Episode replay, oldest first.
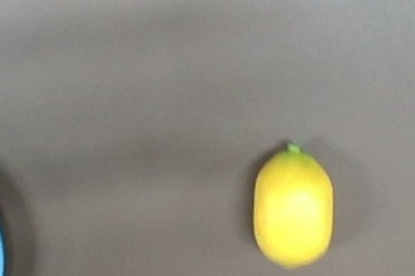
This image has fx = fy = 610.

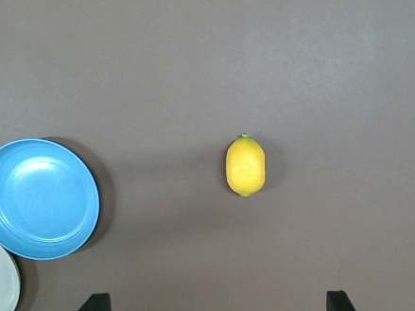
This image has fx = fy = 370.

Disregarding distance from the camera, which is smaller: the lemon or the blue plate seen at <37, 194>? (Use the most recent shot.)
lemon
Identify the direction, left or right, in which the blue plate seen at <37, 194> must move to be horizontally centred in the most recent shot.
right
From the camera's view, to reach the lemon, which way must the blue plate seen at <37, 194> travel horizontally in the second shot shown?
right
